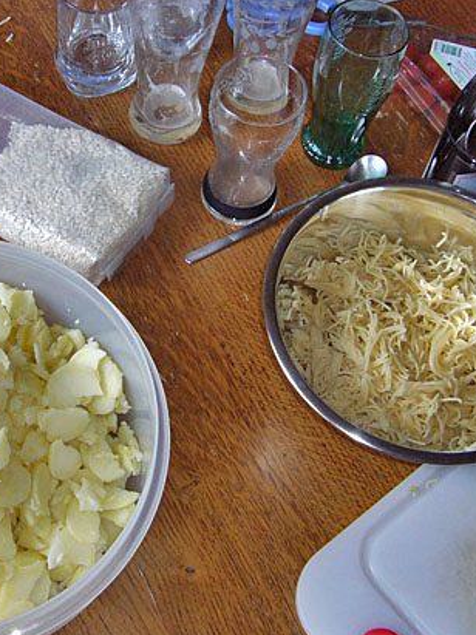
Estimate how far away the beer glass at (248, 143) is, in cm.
79.1
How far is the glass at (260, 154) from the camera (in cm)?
79.1
